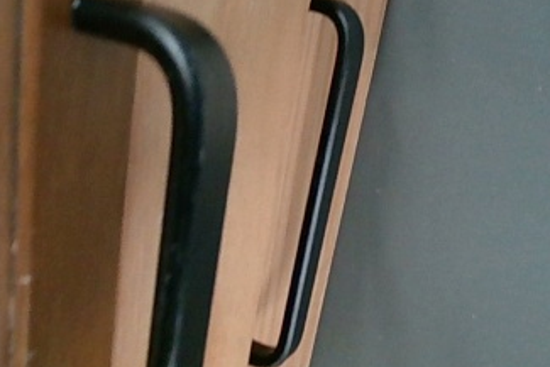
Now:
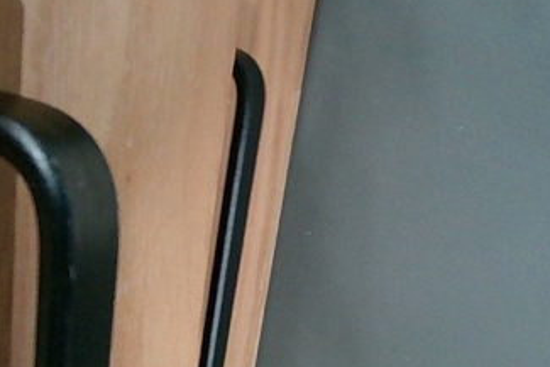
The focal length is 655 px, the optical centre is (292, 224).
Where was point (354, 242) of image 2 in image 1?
[424, 200]
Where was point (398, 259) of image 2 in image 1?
[468, 218]
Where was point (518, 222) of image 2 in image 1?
out of view
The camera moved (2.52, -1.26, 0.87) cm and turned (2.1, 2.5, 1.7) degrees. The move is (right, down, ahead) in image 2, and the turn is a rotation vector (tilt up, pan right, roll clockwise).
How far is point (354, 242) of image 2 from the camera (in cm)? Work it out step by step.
Same point in image 1: (424, 200)
Lens distortion: small
Corrected for the turn = (424, 200) rotated by (-2.1, -2.5, -1.7) degrees = (394, 221)
Disparity in x = 394 - 354 = 40 px
Pixels from centre = 394 - 292 = 102 px
Depth = (focal length · move right - pixels from centre · move ahead) / disparity = (655 · 2.52 - 102 · 0.87) / 40 = (1650.6 - 88.74) / 40 = 1561.86 / 40 = 39.0 cm
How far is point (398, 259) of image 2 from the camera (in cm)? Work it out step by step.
Same point in image 1: (468, 218)
Lens distortion: small
Corrected for the turn = (468, 218) rotated by (-2.1, -2.5, -1.7) degrees = (438, 237)
Disparity in x = 438 - 398 = 40 px
Pixels from centre = 438 - 292 = 146 px
Depth = (focal length · move right - pixels from centre · move ahead) / disparity = (655 · 2.52 - 146 · 0.87) / 40 = (1650.6 - 127.02) / 40 = 1523.58 / 40 = 38.1 cm
